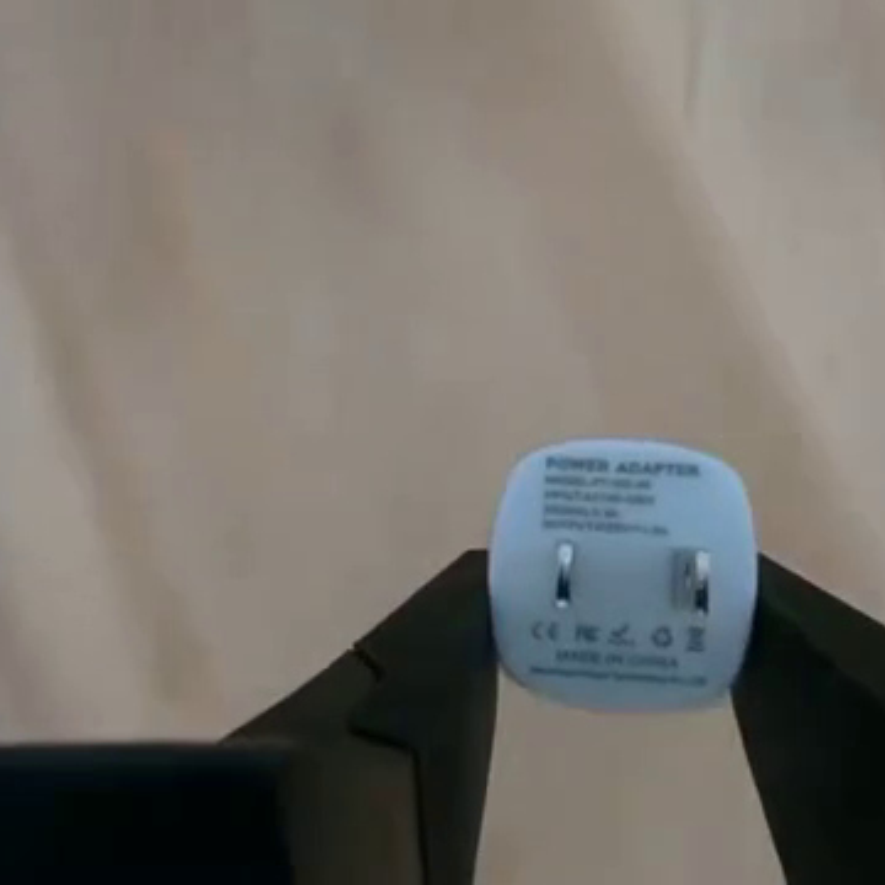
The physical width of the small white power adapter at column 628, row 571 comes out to 3 cm.
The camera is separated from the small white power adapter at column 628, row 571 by 9 cm.
